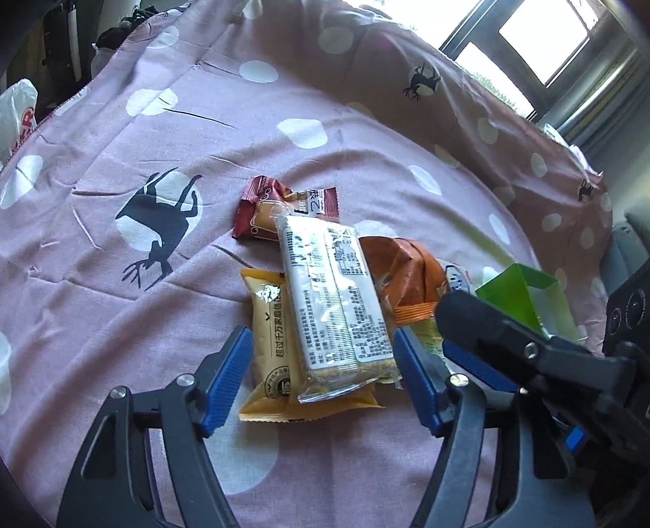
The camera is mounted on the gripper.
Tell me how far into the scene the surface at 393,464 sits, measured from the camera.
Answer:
The surface at 393,464 sits about 12.7 centimeters away.
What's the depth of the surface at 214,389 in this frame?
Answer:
It's 7.0 centimeters away.
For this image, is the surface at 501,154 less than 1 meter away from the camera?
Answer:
yes
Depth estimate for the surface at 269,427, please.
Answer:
Roughly 11.9 centimeters.
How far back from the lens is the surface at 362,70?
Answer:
It's roughly 38.0 centimeters from the lens.
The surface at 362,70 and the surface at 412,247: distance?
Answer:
It's about 42.2 centimeters.
